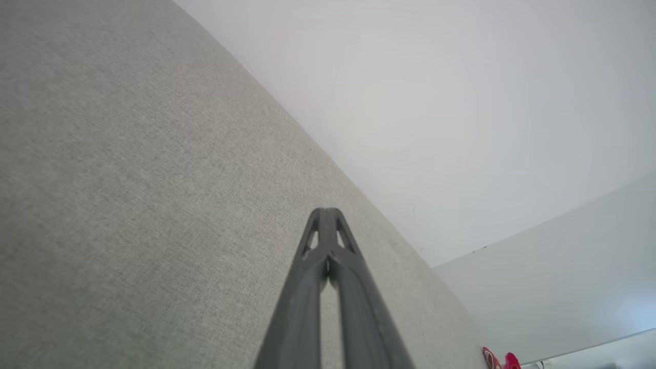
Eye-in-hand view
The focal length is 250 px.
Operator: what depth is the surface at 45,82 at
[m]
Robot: 0.148 m
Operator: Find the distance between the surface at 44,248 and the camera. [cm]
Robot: 11.4 cm
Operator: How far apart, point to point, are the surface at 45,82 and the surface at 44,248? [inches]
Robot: 4.2 in
